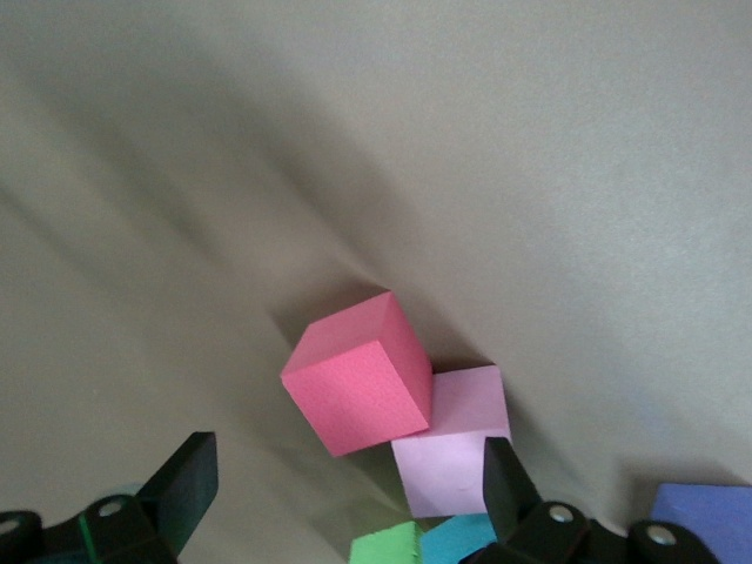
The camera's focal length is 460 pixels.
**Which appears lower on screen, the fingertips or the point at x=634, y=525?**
The point at x=634, y=525.

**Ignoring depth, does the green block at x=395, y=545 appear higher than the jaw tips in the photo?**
No.

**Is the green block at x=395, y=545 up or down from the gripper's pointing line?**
down

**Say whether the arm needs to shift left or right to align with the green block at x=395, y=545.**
right

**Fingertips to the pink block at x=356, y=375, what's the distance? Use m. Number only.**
0.074

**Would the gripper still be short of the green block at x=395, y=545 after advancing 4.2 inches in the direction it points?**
Yes.

